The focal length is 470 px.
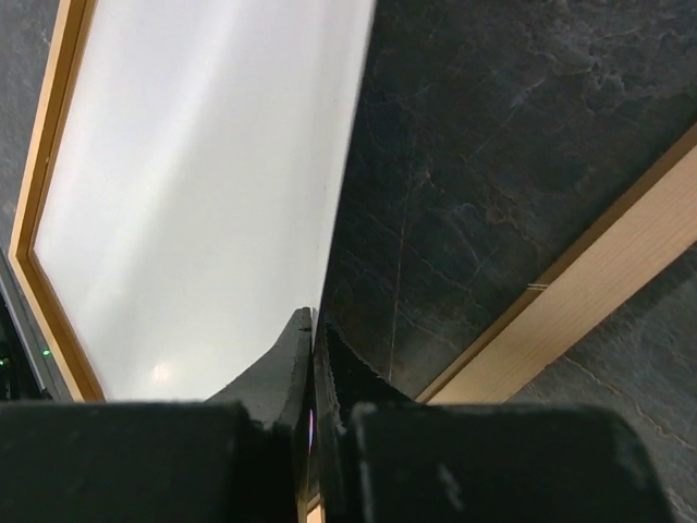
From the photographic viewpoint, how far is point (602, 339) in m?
0.141

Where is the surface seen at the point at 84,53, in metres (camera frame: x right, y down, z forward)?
(-0.173, -0.136, 0.295)

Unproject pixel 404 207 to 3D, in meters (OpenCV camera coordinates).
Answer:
(0.020, -0.020, 0.174)

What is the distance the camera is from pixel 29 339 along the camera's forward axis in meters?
0.430

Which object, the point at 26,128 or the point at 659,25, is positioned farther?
the point at 26,128

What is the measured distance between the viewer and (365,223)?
0.607 feet

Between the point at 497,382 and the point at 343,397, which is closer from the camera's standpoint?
the point at 343,397

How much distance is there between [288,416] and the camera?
0.069m

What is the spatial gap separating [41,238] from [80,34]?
0.547 feet

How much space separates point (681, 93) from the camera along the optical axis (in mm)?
124

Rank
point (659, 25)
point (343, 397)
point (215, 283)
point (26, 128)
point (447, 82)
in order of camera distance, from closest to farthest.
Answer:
point (343, 397)
point (659, 25)
point (447, 82)
point (215, 283)
point (26, 128)

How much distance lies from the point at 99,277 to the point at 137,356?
0.065 meters

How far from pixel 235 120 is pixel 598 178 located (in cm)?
15.4

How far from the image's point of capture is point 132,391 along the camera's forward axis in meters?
0.300

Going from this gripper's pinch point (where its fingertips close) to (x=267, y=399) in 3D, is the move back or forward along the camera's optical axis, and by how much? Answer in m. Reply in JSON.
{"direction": "back", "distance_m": 0.072}

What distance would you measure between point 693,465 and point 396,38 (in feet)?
0.519

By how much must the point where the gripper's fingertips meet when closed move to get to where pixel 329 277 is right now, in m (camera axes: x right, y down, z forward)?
(0.003, -0.011, 0.050)

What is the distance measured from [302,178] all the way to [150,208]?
0.120m

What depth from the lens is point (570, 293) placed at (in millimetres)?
128

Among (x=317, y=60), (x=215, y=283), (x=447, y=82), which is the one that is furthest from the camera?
(x=215, y=283)

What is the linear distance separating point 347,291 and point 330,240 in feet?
0.073

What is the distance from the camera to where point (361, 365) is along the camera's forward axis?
9.6cm

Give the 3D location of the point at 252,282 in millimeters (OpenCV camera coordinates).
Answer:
(-46, 10, 223)

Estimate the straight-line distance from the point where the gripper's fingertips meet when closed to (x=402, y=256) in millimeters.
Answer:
46

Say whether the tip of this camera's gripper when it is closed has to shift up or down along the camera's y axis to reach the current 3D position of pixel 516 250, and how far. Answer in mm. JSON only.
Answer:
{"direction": "up", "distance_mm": 21}

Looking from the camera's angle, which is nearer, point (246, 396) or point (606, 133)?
point (246, 396)

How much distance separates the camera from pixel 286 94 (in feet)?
0.648
